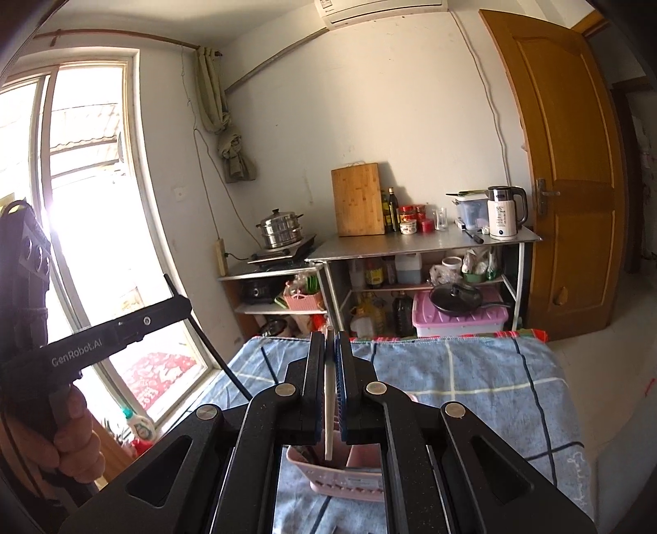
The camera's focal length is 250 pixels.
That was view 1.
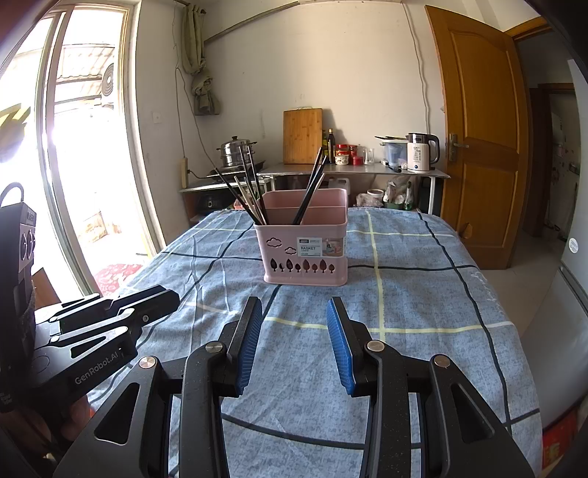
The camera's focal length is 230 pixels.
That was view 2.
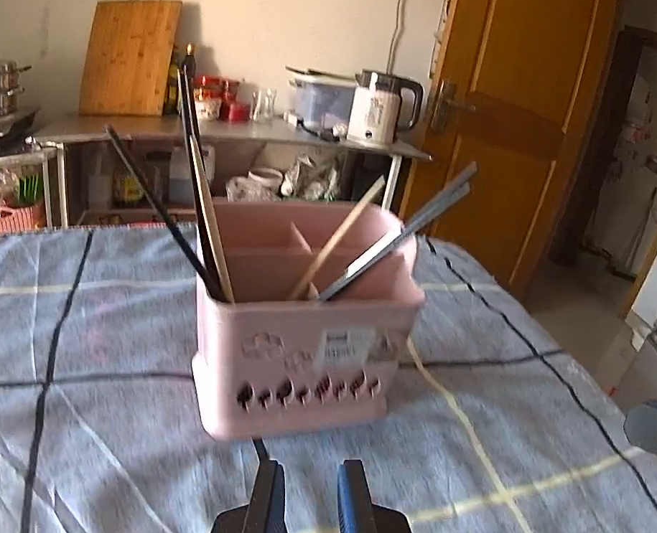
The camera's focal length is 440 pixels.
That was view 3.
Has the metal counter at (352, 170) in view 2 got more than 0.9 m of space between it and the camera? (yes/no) yes
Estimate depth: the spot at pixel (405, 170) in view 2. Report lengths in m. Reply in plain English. Approximately 1.21 m.
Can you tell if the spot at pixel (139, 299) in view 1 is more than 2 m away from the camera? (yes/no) yes
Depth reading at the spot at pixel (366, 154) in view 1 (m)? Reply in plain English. 1.43 m, roughly.
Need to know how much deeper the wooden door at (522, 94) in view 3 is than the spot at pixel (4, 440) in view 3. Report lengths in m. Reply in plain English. 1.25 m behind.
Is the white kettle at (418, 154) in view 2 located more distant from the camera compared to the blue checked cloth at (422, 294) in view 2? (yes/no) yes
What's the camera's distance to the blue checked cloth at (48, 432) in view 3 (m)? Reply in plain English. I'd say 0.25 m.
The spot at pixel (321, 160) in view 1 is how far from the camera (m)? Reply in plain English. 1.54 m from the camera.
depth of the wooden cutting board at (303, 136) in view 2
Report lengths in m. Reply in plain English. Somewhere near 1.57 m.
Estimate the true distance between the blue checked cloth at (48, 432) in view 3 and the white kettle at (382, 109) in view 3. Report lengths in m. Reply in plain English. The distance is about 1.24 m.
